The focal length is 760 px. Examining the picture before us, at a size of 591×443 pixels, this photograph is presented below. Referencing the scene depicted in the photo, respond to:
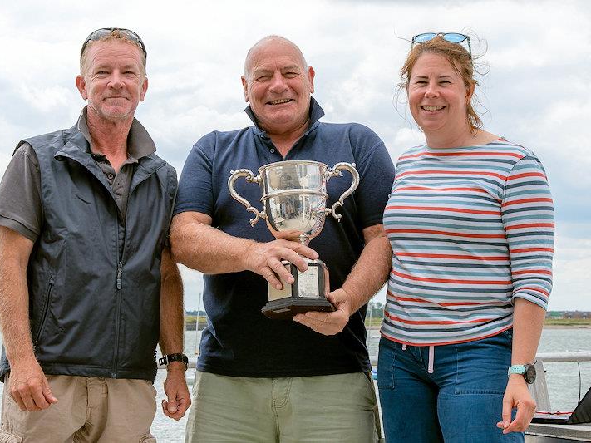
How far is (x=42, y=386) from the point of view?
228cm

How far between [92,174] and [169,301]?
1.83ft

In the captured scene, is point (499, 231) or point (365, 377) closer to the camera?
point (499, 231)

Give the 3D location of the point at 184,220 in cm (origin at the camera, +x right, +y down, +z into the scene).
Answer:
(-38, 0, 261)

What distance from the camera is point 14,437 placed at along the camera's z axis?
91.4 inches

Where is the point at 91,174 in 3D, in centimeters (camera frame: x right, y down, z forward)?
(-68, -16, 252)

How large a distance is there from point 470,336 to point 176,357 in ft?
3.50

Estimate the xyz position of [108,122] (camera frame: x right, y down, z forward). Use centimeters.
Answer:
(-66, -35, 266)

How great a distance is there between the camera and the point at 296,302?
2.21 metres

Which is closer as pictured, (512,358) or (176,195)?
(512,358)

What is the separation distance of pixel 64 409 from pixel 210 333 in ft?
1.89

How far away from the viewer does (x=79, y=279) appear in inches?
93.9

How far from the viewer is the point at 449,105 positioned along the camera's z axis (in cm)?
232

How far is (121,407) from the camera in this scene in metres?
2.44

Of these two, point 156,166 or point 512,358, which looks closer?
point 512,358

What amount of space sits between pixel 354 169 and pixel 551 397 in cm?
205

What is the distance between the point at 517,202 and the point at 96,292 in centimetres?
131

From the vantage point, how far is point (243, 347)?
8.51 feet

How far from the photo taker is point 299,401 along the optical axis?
2.54 meters

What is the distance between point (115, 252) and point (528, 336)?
1292 millimetres

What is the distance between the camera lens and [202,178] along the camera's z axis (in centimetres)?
272
